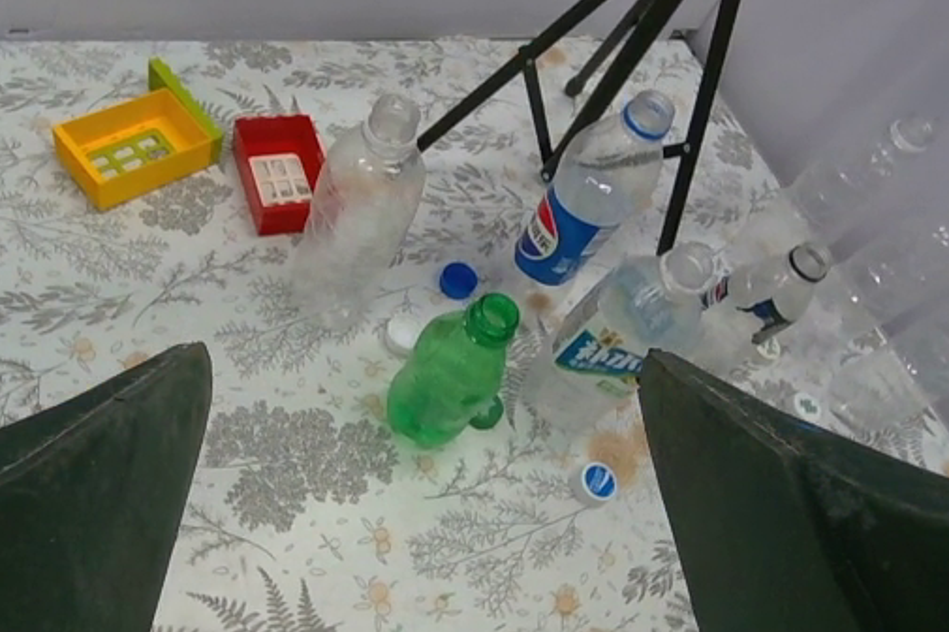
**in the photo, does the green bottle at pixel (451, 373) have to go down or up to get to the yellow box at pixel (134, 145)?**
up

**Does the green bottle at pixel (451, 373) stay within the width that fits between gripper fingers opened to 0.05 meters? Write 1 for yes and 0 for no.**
0

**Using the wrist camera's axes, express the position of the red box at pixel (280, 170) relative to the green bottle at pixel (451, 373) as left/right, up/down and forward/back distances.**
left by 0.140 meters, up by 0.148 meters, forward by 0.183 meters

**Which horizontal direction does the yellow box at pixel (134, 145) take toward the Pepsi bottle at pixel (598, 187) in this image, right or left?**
right

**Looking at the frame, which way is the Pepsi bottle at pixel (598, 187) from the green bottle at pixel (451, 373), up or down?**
up

